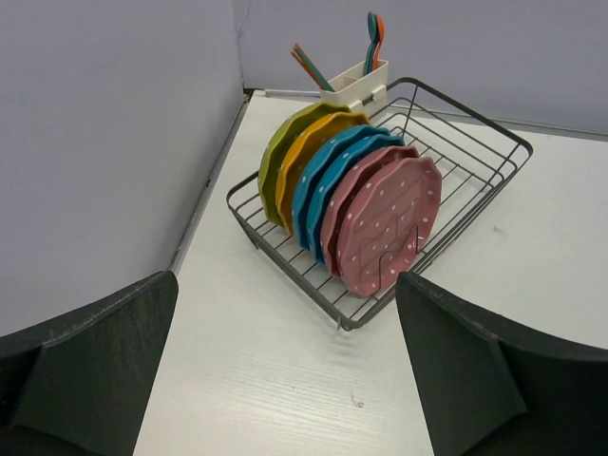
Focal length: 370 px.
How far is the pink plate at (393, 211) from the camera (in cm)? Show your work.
Physical span ≈ 18.3 cm
Opposite edges: (349, 289), (425, 157)
Span in the image = √((425 − 349)² + (289 − 157)²) = 152 px
Depth = focal length × physical span / span in the image = 370 × 18.3 / 152 = 44.5 cm
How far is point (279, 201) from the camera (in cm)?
45.9
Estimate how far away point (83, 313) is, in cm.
9.6
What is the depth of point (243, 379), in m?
0.47
